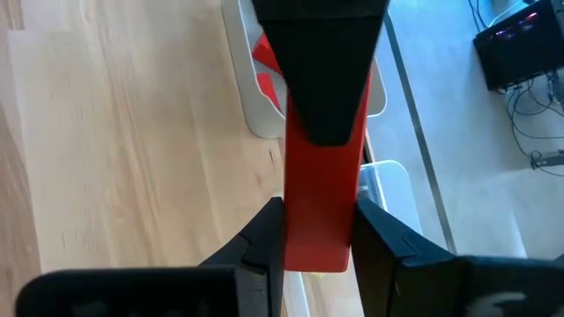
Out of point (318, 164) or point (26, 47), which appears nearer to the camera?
point (318, 164)

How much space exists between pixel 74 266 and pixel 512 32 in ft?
9.45

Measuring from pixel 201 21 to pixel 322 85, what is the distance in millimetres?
300

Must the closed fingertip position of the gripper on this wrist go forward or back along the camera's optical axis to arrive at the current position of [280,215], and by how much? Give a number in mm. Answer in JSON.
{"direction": "back", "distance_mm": 20}

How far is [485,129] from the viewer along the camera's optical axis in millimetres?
2158

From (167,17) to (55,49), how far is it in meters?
0.11

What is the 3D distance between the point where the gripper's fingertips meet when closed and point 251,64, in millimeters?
205

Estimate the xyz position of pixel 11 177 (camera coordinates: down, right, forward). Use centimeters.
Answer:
(1.4, -21.5, 22.0)

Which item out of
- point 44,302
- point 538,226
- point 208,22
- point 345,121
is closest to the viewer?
point 44,302

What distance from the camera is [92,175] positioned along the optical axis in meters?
0.24

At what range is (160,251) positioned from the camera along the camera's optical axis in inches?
10.11

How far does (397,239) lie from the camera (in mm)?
70

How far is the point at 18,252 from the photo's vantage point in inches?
8.40

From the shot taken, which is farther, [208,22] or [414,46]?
[414,46]

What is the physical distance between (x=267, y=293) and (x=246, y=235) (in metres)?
0.01

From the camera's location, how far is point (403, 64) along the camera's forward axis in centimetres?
185.9

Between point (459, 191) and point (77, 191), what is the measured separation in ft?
6.85

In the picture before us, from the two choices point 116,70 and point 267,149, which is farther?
point 267,149

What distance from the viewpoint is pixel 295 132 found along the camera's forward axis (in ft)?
0.29

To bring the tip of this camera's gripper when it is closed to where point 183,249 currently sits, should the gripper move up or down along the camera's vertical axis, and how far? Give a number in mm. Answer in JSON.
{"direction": "down", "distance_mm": 66}

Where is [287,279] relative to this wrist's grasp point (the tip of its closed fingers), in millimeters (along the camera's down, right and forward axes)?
(113, -10, 200)

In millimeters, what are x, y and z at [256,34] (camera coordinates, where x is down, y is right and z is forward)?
(-153, -38, 350)

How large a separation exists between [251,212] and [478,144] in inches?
89.80

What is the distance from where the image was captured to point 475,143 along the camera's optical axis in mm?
2057

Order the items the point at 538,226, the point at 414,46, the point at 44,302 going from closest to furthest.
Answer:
the point at 44,302
the point at 414,46
the point at 538,226

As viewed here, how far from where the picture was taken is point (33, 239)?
0.716ft

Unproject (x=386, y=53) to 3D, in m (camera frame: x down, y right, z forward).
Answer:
(-0.669, 0.627, 1.803)
